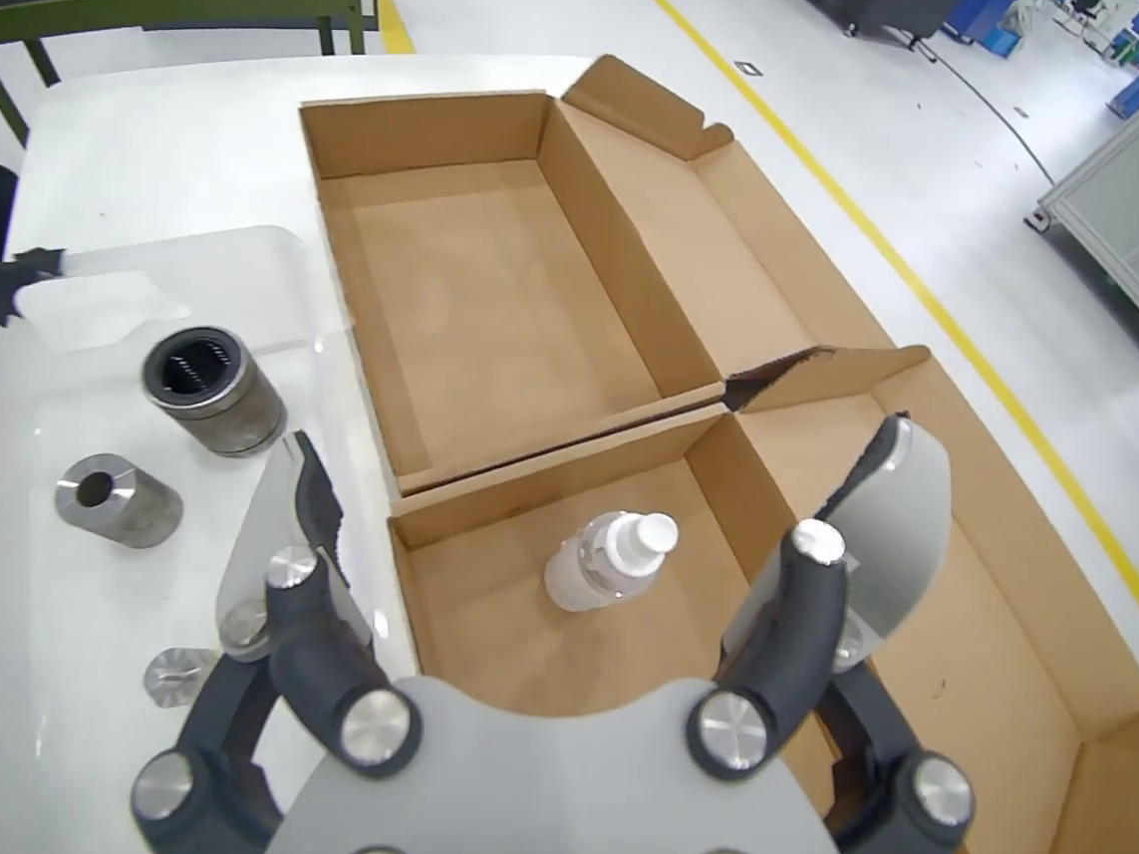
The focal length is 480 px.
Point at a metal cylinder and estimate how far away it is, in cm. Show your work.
Pixel: (226, 426)
Edge pixels: (182, 425), (251, 356)
Span in pixels = sqrt((251 - 182)**2 + (425 - 356)**2) = 98 px
True span ~ 4.9 cm
Depth = focal length * true span / span in pixels = 480 * 4.9 / 98 = 24.0 cm
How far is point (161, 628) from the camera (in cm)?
24.2
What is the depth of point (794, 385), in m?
0.307
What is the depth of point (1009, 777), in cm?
25.0
